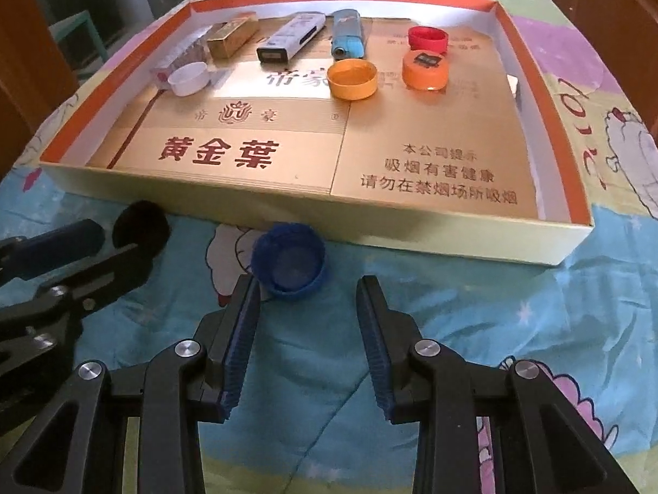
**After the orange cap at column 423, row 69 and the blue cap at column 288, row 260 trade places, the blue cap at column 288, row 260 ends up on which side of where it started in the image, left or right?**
Right

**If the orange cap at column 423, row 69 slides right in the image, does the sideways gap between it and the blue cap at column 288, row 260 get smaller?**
No

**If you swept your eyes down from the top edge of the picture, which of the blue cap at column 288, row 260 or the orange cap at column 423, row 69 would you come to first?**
The orange cap

